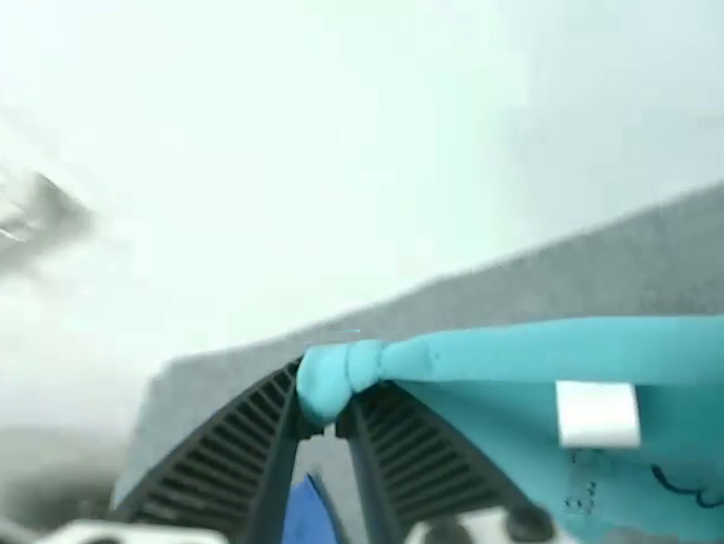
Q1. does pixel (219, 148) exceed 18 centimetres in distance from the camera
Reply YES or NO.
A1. YES

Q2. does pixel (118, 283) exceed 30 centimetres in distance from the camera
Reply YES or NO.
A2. YES

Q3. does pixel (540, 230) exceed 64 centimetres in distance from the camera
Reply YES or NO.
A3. NO

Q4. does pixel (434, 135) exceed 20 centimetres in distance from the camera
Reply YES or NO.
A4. YES

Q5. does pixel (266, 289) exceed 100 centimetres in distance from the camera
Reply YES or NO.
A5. NO

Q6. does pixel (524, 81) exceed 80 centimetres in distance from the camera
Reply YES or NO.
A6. NO

